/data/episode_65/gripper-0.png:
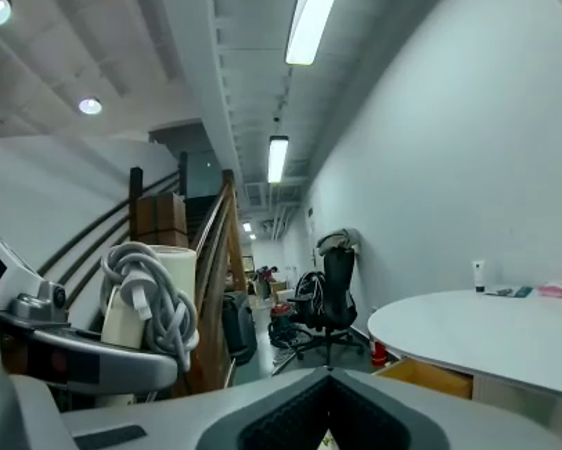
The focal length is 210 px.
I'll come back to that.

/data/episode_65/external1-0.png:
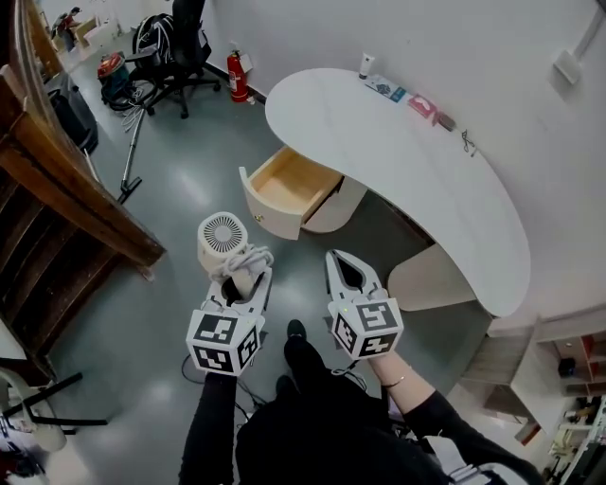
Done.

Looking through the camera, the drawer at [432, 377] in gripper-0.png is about 35.3 centimetres away.
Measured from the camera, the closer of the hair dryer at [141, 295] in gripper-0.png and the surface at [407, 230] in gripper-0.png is the hair dryer at [141, 295] in gripper-0.png.
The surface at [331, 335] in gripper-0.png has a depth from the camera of 177.8 centimetres.
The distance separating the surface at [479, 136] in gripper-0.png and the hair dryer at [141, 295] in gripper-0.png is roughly 105.3 centimetres.
